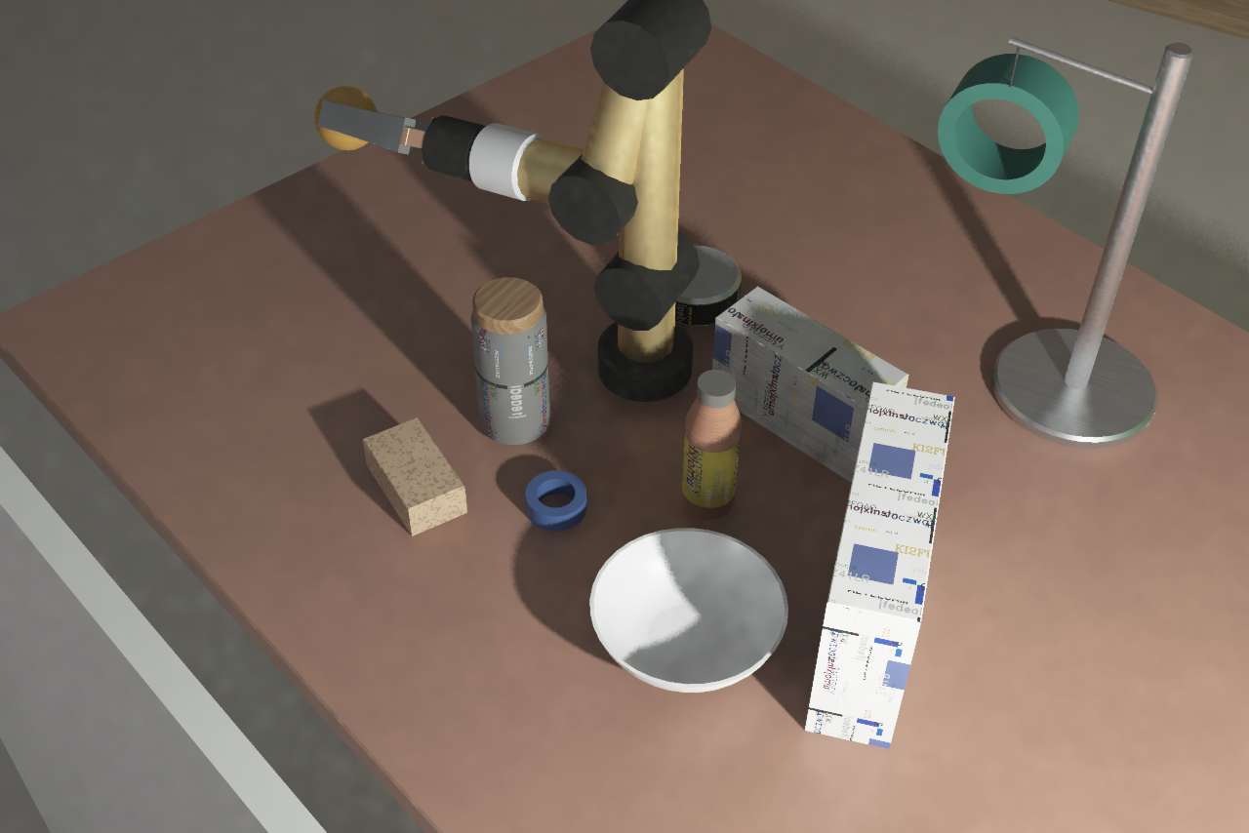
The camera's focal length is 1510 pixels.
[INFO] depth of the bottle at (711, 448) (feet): 4
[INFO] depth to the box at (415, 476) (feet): 4
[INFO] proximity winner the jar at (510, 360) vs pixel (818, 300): jar at (510, 360)
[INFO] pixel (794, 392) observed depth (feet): 4
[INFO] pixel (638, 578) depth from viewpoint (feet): 4
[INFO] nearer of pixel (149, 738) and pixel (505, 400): pixel (149, 738)
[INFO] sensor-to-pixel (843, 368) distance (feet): 4
